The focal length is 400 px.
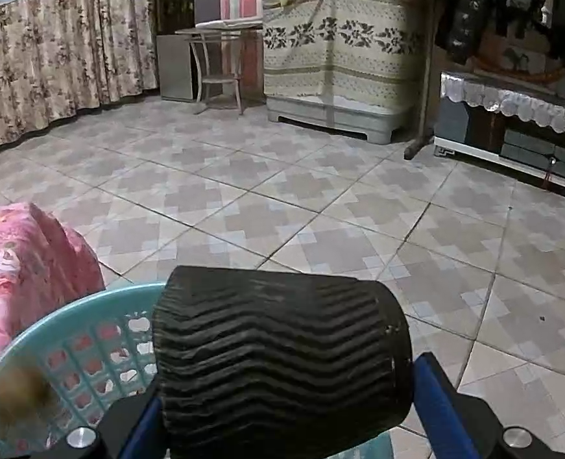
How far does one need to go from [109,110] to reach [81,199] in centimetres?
145.1

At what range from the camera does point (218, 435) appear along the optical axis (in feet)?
0.28

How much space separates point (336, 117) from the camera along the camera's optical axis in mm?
1965

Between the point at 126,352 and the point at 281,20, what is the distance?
1971 millimetres

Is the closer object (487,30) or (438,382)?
(438,382)

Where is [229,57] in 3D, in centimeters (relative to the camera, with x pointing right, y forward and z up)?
(-36.4, 254.8, 117.7)

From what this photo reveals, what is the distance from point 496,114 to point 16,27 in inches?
108.24

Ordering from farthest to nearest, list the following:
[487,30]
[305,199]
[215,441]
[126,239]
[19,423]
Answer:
[487,30] > [305,199] > [126,239] > [19,423] > [215,441]

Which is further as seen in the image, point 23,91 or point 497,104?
point 23,91

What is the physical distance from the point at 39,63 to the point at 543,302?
2.90 m

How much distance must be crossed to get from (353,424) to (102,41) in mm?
2977

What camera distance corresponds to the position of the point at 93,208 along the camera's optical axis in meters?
1.41

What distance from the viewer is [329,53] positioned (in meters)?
1.80

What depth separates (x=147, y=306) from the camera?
273mm

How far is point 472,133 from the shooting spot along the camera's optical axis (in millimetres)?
1682

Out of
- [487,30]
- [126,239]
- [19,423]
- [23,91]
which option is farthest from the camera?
[23,91]

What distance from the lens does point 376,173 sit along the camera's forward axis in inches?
63.92

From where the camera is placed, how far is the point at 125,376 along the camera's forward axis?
292mm

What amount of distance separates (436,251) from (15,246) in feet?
3.59

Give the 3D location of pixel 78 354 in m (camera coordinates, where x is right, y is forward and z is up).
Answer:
(-0.149, 0.253, -0.088)

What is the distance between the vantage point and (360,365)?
0.10 m

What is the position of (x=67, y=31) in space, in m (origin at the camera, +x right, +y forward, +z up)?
(-1.444, 2.160, 1.339)
